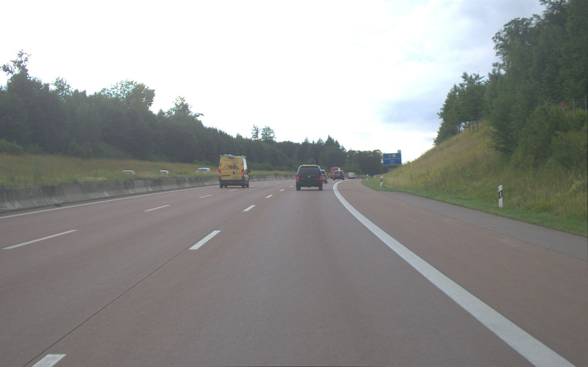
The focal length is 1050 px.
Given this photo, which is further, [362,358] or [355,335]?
[355,335]

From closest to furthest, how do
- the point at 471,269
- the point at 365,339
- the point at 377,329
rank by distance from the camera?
the point at 365,339
the point at 377,329
the point at 471,269

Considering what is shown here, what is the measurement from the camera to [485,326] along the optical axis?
10163mm

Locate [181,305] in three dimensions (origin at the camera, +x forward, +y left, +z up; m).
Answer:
(11.70, 1.24, -1.39)

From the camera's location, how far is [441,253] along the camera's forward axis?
18.7 meters

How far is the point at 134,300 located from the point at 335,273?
3.90m

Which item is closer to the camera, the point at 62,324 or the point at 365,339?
the point at 365,339

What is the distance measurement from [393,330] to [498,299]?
2736 mm

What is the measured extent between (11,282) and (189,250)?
18.0 feet

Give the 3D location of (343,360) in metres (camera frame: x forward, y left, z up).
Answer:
(8.33, -0.41, -1.43)

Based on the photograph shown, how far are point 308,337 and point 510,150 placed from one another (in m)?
54.2

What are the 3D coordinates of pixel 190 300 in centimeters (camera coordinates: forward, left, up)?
(1194, 116, -137)

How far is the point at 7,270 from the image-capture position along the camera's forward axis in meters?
15.5

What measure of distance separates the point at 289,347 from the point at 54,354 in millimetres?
1947

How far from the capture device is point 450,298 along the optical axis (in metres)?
12.2

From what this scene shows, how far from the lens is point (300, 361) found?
27.1 feet

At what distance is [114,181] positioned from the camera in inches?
2132

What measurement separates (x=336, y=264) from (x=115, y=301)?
18.1 ft

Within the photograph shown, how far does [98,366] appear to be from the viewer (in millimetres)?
8010

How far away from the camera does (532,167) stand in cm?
5512

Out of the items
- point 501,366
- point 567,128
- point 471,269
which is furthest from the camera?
point 567,128

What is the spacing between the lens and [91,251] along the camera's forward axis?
18.9 meters

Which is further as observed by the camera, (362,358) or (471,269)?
(471,269)
